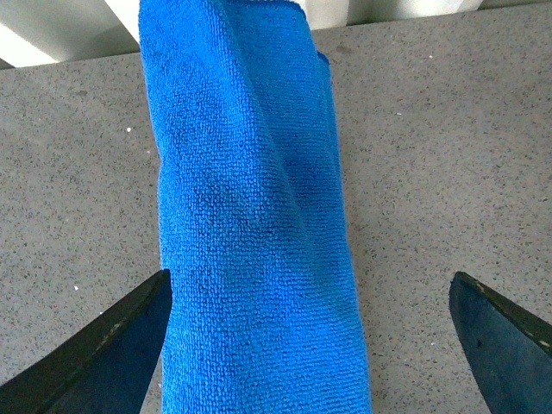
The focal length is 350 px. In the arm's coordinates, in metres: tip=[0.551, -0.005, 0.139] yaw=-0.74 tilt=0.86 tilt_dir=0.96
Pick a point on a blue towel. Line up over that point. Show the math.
Blue towel: pixel (265, 338)
Going straight down, the gripper lands at: (310, 300)
Offset right in the picture: about -0.021 m
Offset up in the picture: about -0.017 m
Picture right, in the arm's axes = (cos(yaw), sin(yaw)) = (cos(-0.74), sin(-0.74)) = (0.738, -0.674)
Picture up, in the arm's axes = (-sin(yaw), cos(yaw)) = (0.674, 0.738)
Move = offset right * picture right + offset up * picture up = -0.021 * (0.738, -0.674) + (-0.017) * (0.674, 0.738) = (-0.027, 0.002) m
Goal = tip + move = (0.551, -0.005) + (-0.027, 0.002) = (0.524, -0.003) m
Distance to move = sqrt((-0.027)^2 + 0.002^2) = 0.027 m
Lined up to begin with (within 0.02 m)? 0.027 >= 0.02, so no
